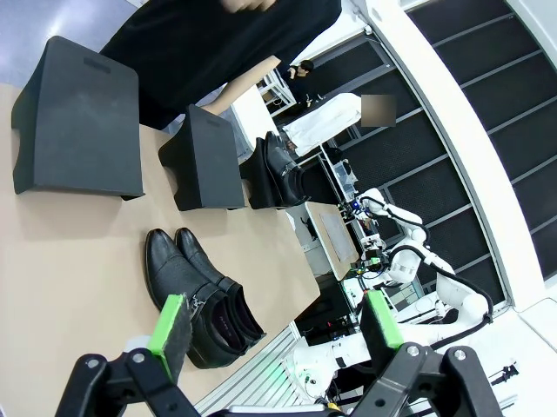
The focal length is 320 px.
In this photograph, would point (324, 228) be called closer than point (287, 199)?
No

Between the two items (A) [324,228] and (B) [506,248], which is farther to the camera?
(B) [506,248]

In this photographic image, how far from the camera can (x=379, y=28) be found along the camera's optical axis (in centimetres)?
439.7

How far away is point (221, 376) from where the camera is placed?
55.3 centimetres

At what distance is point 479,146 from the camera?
12.680 feet

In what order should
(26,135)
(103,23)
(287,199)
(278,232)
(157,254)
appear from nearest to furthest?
(26,135)
(157,254)
(287,199)
(278,232)
(103,23)

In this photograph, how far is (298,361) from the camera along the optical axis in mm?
1055

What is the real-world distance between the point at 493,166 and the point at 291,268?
415.3 centimetres

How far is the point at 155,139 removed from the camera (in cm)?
70.9

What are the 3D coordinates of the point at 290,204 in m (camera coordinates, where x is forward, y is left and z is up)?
(1.086, -0.042, 0.030)

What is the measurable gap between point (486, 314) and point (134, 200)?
1.021m

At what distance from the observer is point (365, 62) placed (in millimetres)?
4716

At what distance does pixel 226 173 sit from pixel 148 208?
25.3 centimetres

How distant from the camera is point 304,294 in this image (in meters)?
1.112

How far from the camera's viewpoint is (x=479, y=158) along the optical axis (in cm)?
387.1

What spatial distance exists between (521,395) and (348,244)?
2.341 m

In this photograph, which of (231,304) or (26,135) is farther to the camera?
(231,304)

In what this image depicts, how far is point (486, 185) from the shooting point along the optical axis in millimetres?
3843

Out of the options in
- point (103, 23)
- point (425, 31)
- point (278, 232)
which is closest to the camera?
point (278, 232)

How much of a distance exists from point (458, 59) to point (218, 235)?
4914 millimetres

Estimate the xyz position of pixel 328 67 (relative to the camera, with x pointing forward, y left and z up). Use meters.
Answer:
(4.978, -0.866, 2.508)

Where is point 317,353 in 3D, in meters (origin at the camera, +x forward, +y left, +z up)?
(1.053, -0.141, -0.503)

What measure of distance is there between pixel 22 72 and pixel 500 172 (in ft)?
17.243
